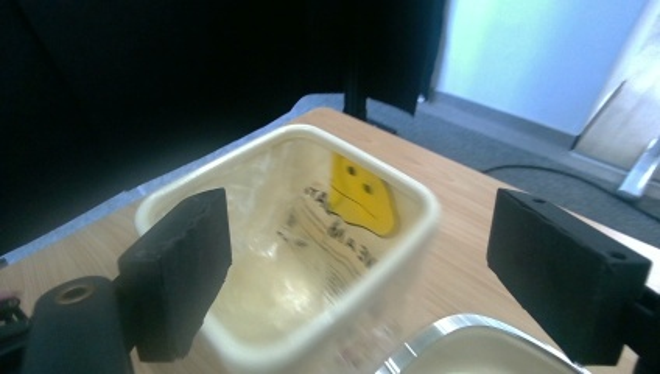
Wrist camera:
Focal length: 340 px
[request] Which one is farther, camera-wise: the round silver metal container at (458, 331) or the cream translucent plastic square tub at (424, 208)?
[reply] It would be the cream translucent plastic square tub.
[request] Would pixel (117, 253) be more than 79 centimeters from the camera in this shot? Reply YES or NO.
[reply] NO.
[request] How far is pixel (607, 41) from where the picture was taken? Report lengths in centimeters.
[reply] Roughly 132.0 centimeters.
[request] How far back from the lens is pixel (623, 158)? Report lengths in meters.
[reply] Pixel (623, 158) sits about 1.500 meters away.
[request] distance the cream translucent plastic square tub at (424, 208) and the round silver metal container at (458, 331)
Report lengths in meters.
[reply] That's roughly 0.077 meters.
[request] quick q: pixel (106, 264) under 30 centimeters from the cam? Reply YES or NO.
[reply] NO.
